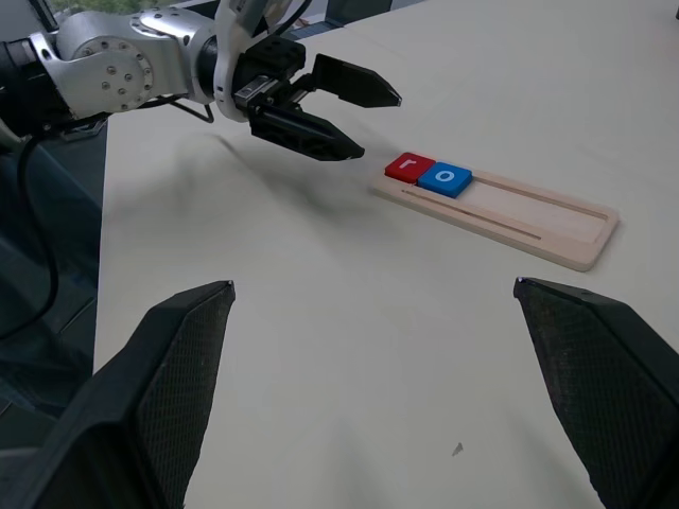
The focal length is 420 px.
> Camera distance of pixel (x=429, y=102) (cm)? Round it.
About 42 centimeters
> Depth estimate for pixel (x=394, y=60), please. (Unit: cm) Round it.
About 52 centimeters
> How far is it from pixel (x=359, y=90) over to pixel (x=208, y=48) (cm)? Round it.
About 11 centimeters
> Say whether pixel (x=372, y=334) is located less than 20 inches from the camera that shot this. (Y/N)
Y
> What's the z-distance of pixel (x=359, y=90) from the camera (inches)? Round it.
About 12 inches
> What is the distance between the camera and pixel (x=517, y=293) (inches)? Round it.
About 4 inches
